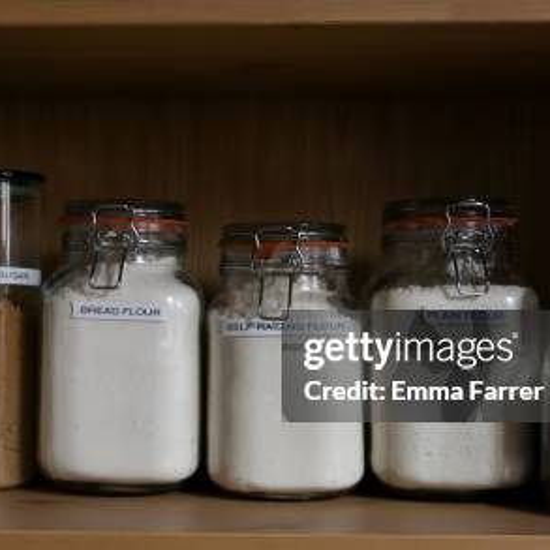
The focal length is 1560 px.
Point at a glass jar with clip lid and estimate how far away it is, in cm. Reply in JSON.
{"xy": [447, 280], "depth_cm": 112.8}
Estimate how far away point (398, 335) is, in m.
1.13
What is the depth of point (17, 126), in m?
1.30
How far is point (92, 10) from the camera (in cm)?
102.1
